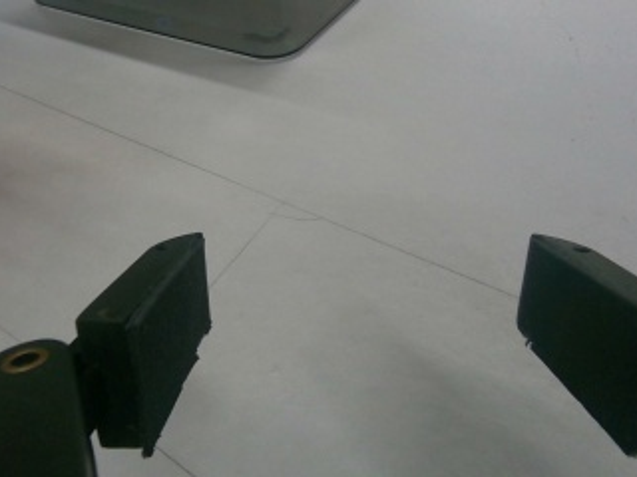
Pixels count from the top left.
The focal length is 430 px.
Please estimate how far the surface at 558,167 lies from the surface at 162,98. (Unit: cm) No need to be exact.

They're about 19 cm apart.

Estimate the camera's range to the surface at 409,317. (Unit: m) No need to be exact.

The camera is 0.14 m from the surface at 409,317.

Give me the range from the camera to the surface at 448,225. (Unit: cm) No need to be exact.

The surface at 448,225 sits about 16 cm away.

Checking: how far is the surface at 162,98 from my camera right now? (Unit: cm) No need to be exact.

That's 22 cm.

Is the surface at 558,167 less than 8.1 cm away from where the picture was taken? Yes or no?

No

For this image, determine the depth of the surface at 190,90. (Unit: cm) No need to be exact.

Somewhere near 23 cm.

